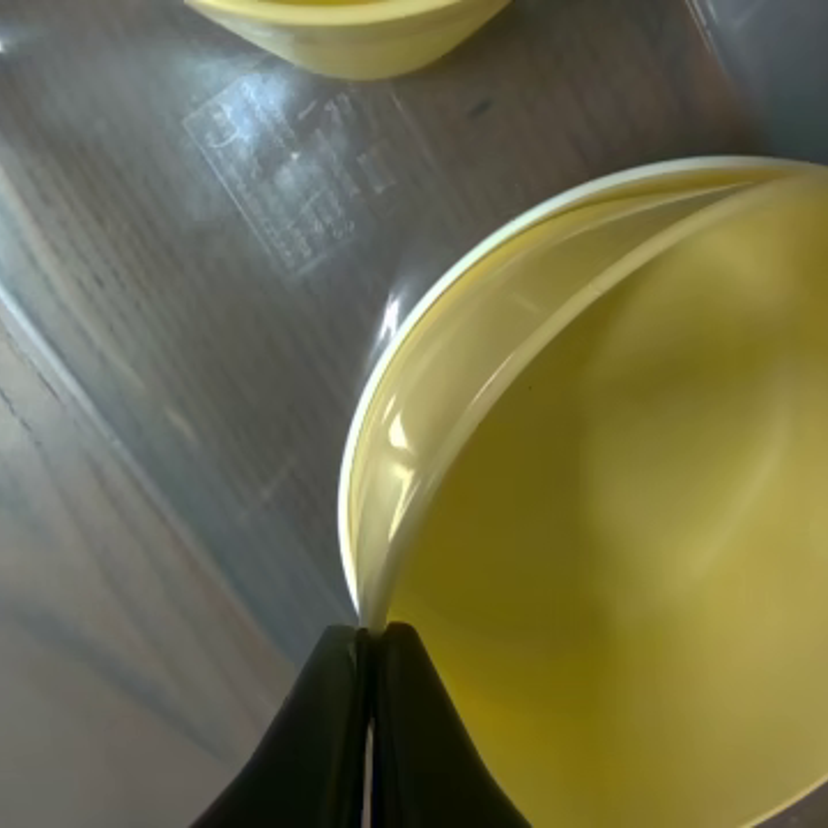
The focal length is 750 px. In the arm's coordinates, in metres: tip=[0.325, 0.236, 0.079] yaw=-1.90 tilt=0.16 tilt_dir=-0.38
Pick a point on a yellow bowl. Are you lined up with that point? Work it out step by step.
Yellow bowl: at (723, 539)
Where the gripper would land: (360, 461)
Offset right in the picture ≈ 0.080 m
Offset up in the picture ≈ -0.013 m
Picture right, in the arm's axes = (cos(yaw), sin(yaw)) = (cos(-1.90), sin(-1.90)) = (-0.323, -0.946)
Picture up, in the arm's axes = (-sin(yaw), cos(yaw)) = (0.946, -0.323)
Move = offset right * picture right + offset up * picture up = 0.080 * (-0.323, -0.946) + (-0.013) * (0.946, -0.323) = (-0.038, -0.071) m
Target = tip + move = (0.325, 0.236) + (-0.038, -0.071) = (0.287, 0.165) m
Distance to move = sqrt((-0.038)^2 + (-0.071)^2) = 0.081 m
Lined up (within 0.02 m)? 0.081 >= 0.02, so no
